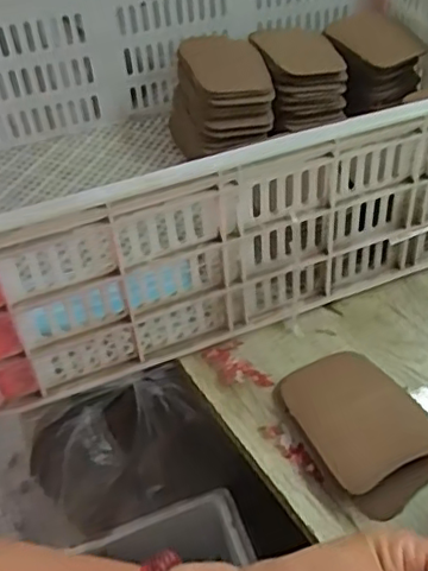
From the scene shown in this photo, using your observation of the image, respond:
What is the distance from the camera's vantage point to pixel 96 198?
44.2 centimetres

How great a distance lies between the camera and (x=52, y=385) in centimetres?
56.8

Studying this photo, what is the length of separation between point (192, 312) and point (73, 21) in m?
0.400

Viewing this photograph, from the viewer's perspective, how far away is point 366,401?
1.697ft

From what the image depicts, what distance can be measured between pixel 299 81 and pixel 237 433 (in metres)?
0.437

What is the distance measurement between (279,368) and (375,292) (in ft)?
0.424

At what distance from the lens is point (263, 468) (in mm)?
506

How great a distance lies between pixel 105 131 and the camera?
2.868ft

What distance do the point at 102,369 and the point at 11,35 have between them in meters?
0.472

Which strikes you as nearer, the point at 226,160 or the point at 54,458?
the point at 226,160

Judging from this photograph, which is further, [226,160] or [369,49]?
[369,49]

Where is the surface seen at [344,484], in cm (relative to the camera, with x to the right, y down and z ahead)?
(9.1, 13.8, 47.1)

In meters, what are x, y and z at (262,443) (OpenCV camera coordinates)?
(0.038, 0.120, 0.521)

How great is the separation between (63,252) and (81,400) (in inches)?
20.66

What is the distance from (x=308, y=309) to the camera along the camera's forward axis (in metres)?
0.613

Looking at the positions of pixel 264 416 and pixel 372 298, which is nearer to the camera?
pixel 264 416

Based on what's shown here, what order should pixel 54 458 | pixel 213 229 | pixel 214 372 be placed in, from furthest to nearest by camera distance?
pixel 54 458, pixel 214 372, pixel 213 229

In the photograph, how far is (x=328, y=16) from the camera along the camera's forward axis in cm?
88.7

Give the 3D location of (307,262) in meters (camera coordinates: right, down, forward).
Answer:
(0.081, -0.020, 0.579)

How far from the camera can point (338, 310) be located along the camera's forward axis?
24.30 inches

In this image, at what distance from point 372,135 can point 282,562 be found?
1.073ft

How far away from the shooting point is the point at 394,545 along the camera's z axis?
1.032 ft

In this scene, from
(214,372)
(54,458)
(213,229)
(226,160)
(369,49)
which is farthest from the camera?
(54,458)
